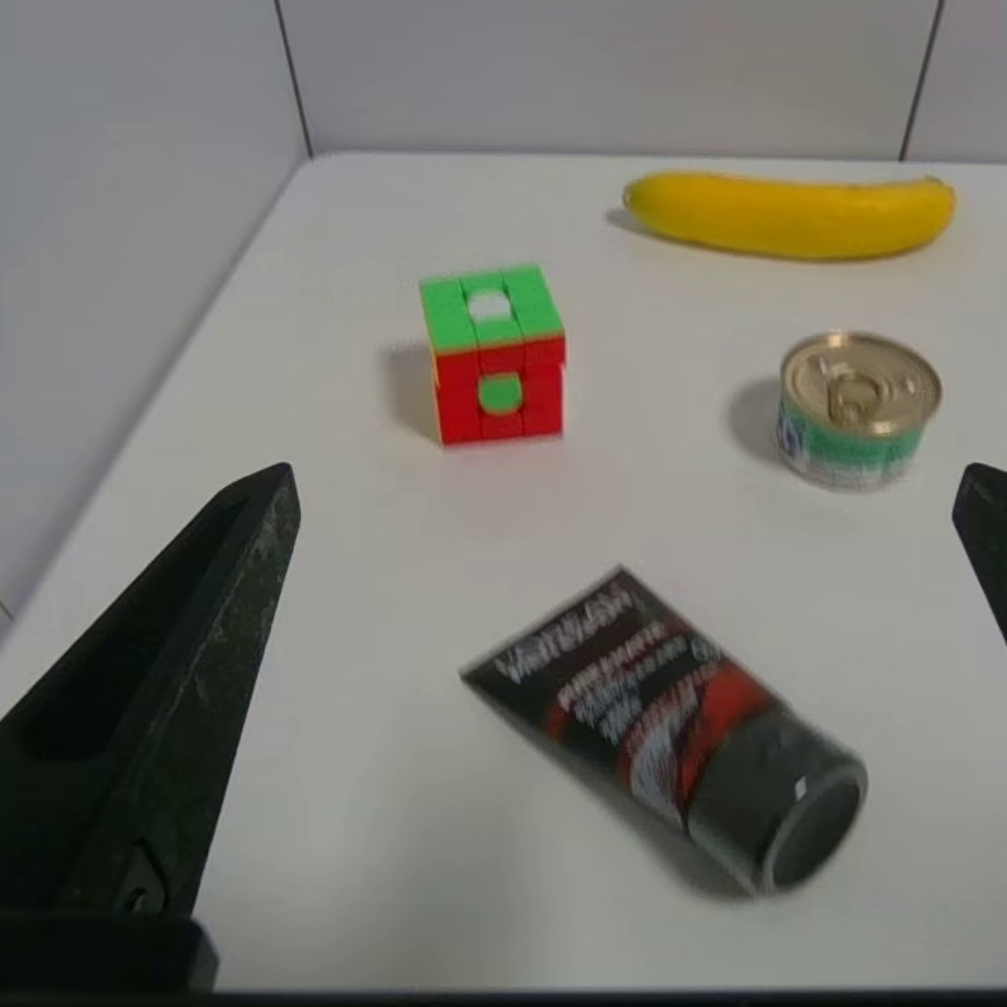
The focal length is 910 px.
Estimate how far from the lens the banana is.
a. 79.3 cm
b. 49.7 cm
b. 49.7 cm
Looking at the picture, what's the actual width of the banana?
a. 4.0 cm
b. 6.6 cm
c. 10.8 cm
a. 4.0 cm
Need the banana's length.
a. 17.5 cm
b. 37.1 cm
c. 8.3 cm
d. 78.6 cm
a. 17.5 cm
